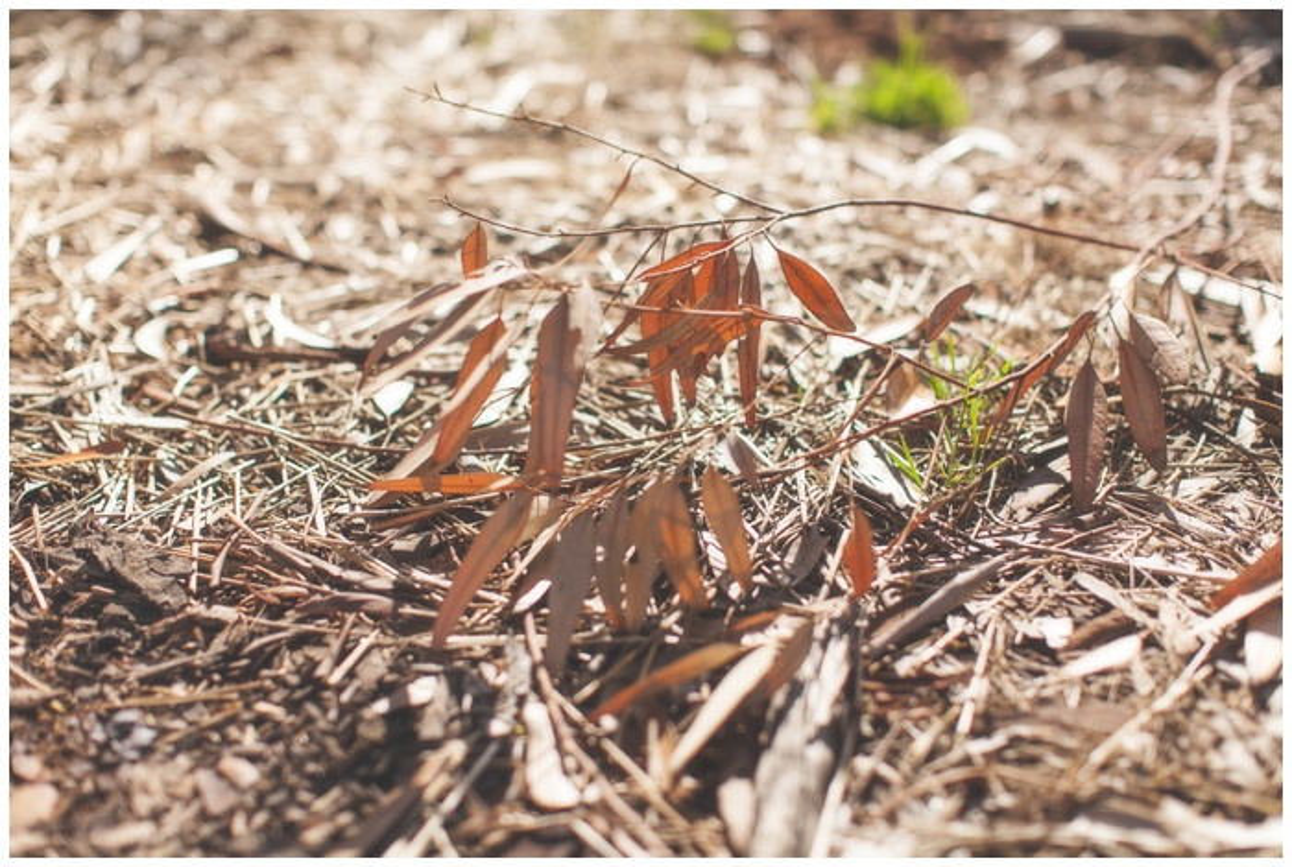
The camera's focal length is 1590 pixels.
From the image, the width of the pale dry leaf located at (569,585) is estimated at 16 millimetres.
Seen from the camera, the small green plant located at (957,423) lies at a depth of 805 millimetres.
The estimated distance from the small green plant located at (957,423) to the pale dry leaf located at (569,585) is 229 millimetres.
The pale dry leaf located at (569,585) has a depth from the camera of 701 millimetres.
